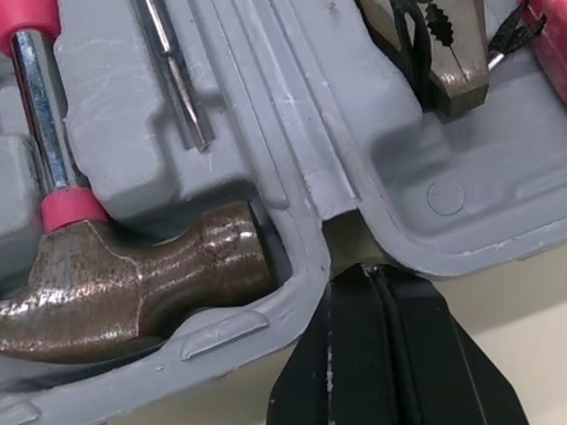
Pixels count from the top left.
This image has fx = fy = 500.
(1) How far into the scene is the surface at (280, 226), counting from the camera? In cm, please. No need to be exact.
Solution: 9 cm.
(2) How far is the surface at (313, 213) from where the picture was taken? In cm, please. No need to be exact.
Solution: 9 cm from the camera.
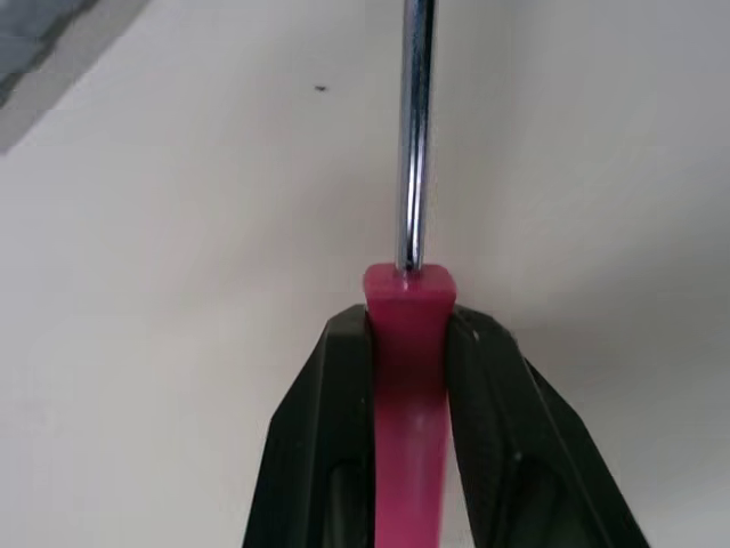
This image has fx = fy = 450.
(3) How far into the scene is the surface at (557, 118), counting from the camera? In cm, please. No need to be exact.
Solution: 10 cm.
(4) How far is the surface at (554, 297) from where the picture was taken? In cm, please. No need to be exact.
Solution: 11 cm from the camera.
